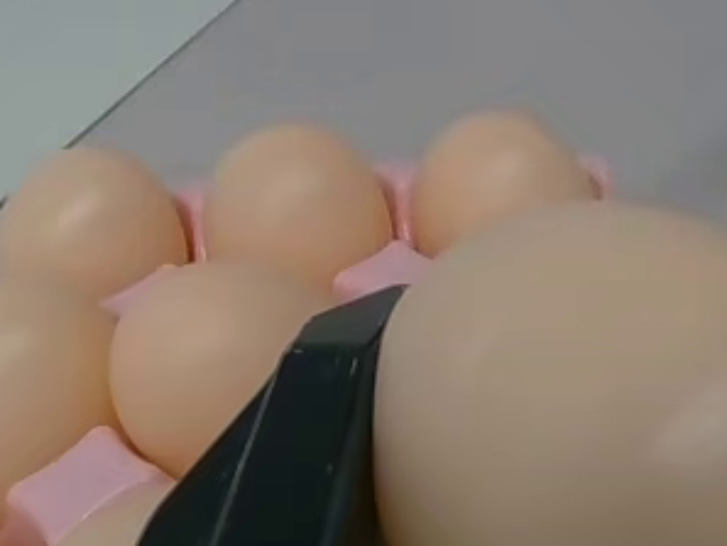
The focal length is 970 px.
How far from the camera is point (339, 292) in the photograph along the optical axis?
182 millimetres

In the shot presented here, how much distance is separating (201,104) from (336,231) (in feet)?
0.502

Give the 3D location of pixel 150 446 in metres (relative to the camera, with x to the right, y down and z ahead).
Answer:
(-0.031, 0.026, 0.149)

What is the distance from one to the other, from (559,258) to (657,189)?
0.611 ft

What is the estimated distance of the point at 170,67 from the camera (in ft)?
1.162

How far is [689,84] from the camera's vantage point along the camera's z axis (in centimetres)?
28.5

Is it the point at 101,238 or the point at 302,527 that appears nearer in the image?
the point at 302,527

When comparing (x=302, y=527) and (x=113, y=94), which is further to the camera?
(x=113, y=94)

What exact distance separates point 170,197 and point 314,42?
15.8cm

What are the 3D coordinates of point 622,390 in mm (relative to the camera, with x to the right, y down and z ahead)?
(17, 8, 63)

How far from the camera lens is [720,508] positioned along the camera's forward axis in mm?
58

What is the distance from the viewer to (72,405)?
0.158 meters

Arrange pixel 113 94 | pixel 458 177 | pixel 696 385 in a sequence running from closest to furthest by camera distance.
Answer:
pixel 696 385 → pixel 458 177 → pixel 113 94

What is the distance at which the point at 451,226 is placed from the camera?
18.6cm

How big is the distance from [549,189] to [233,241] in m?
0.062

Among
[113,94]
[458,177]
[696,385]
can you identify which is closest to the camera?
[696,385]

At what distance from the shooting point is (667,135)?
0.265 m

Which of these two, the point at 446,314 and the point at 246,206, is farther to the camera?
the point at 246,206

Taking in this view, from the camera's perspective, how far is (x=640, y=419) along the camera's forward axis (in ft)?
0.201

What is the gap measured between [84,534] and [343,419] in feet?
0.209

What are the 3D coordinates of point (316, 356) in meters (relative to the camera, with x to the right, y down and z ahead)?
(-0.004, 0.007, 0.080)

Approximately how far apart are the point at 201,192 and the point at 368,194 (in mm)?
35

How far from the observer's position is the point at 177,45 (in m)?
0.366
